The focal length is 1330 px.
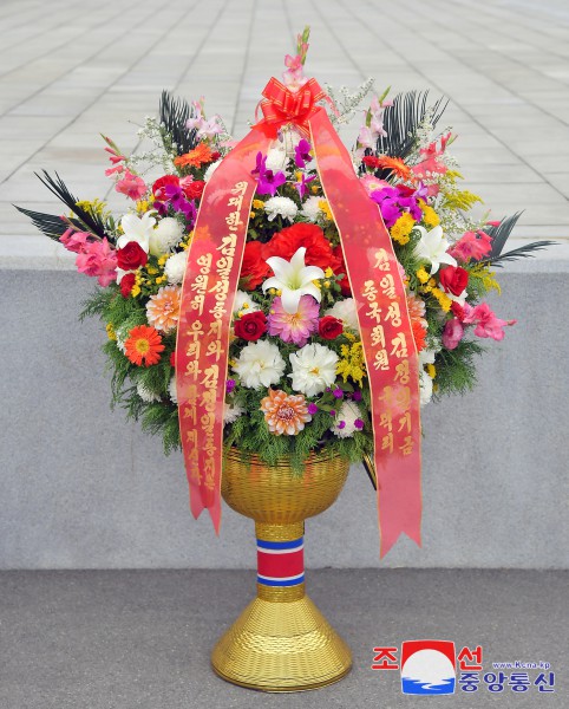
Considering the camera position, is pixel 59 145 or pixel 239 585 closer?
pixel 239 585

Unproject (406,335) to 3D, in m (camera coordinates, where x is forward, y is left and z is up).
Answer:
(3.94, -0.36, 0.06)

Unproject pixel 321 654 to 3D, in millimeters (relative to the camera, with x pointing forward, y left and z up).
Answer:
(4434, -124, -999)

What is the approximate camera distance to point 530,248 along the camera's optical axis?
4.58 m

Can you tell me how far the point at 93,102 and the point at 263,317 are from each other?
7.20m

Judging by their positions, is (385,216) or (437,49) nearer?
(385,216)

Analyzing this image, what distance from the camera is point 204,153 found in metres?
4.30

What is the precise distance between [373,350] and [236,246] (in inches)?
20.2

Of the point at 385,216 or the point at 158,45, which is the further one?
the point at 158,45

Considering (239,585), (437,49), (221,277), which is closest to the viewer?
(221,277)

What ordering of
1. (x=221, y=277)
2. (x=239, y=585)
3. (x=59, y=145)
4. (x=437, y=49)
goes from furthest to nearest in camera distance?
(x=437, y=49)
(x=59, y=145)
(x=239, y=585)
(x=221, y=277)

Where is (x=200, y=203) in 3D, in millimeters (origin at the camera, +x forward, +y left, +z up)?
(4125, 262, 467)

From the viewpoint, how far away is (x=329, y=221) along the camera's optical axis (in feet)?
13.5

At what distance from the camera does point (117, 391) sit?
4.86 m

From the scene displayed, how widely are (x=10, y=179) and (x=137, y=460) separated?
2.55 meters

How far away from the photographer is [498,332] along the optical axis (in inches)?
164

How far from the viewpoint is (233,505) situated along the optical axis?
14.2 ft

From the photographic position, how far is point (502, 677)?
4512 millimetres

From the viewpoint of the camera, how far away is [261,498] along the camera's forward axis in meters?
4.21

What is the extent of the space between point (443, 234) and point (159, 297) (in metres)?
0.95

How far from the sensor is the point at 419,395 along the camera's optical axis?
13.2 feet

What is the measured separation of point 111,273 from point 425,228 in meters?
1.00

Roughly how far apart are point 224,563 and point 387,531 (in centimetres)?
143
